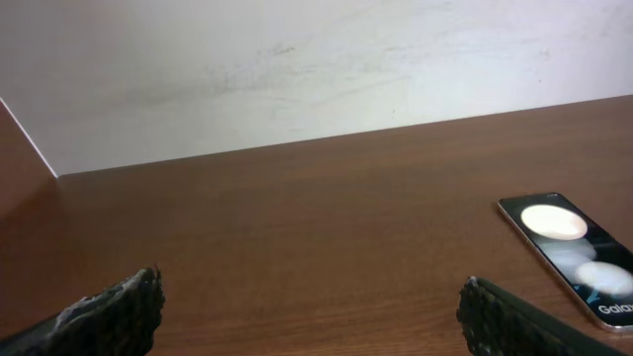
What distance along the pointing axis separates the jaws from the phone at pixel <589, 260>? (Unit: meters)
0.153
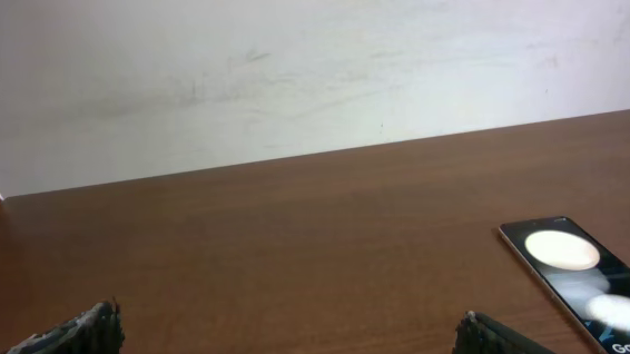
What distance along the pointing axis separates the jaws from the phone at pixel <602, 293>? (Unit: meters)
0.153
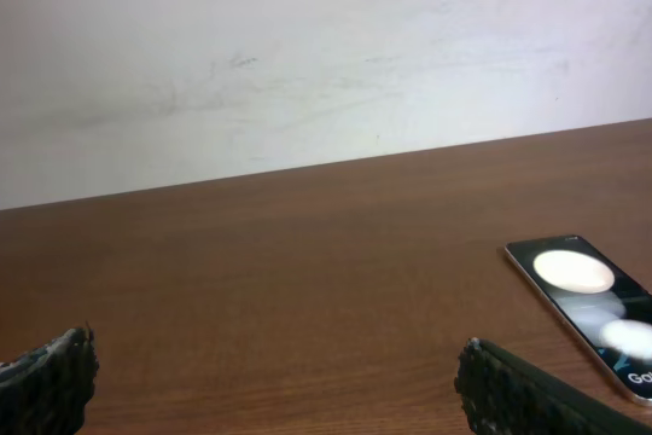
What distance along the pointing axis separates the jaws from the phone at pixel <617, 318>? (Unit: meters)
0.153
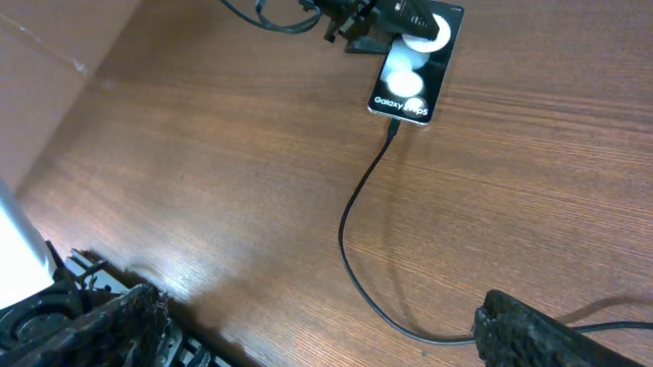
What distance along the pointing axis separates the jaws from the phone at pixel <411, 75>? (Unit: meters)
0.336
